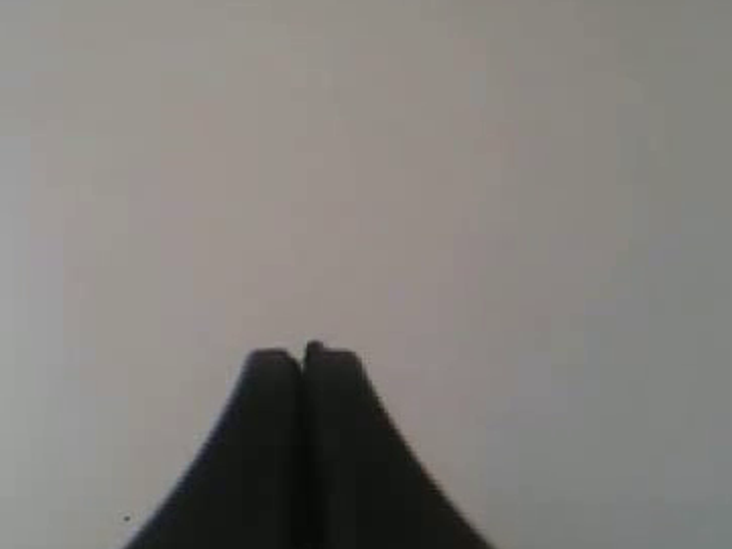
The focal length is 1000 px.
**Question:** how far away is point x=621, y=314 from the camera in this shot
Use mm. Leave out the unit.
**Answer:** 294

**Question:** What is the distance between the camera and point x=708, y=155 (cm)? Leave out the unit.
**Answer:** 33.7

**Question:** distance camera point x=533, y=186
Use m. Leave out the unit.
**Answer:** 0.326

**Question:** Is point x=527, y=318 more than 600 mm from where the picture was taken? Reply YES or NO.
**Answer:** NO.

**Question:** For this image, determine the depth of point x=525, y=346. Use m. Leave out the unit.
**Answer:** 0.285

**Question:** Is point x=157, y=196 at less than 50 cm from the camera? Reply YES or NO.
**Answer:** YES.

